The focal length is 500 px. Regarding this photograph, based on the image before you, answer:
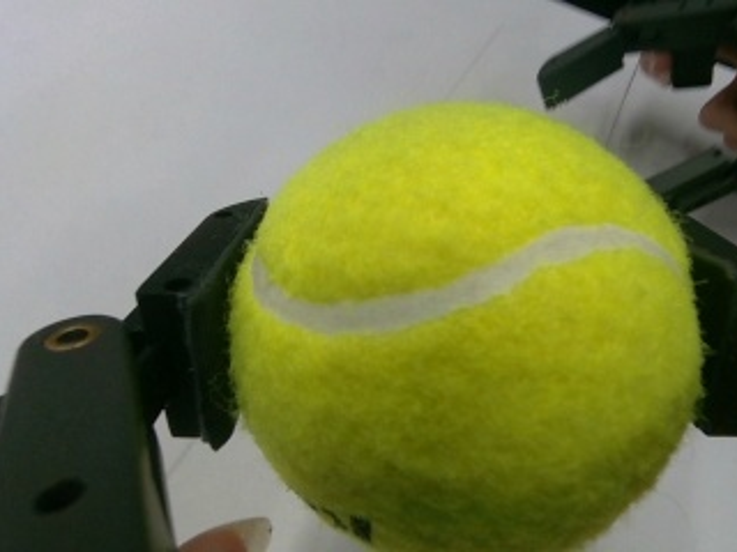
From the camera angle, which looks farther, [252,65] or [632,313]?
[252,65]

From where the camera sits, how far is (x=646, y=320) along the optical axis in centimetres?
5.8

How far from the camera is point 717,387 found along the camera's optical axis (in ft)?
0.25

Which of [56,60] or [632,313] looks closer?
[632,313]

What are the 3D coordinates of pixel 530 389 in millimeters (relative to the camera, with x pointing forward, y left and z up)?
(55, -18, -13)

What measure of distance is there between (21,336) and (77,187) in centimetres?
7.2

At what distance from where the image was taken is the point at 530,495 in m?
0.06

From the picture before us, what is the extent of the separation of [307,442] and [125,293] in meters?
0.16

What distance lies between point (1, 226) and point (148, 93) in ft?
0.32

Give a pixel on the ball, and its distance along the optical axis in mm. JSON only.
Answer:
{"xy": [464, 334], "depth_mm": 56}

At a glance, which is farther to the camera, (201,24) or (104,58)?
(201,24)

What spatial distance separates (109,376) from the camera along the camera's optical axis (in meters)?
0.07

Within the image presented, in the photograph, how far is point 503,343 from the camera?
0.181ft

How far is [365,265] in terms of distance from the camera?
0.06 metres

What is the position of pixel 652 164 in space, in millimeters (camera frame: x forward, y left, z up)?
(276, -165, 65)

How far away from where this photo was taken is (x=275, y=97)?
27.3 cm

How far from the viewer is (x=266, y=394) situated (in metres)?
0.07

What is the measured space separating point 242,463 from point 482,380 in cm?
13.9
